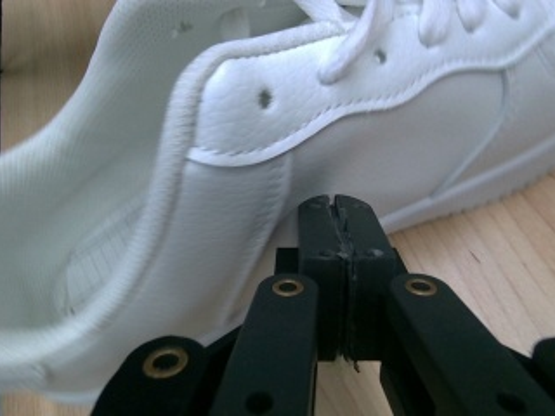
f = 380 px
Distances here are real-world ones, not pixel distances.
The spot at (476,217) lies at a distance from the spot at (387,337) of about 10 cm.
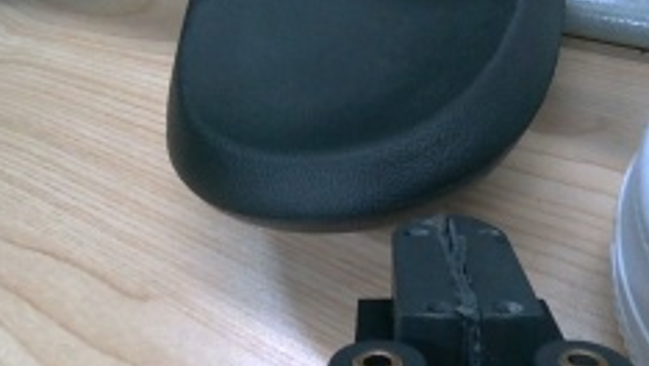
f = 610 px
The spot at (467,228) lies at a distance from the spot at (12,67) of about 21 cm.
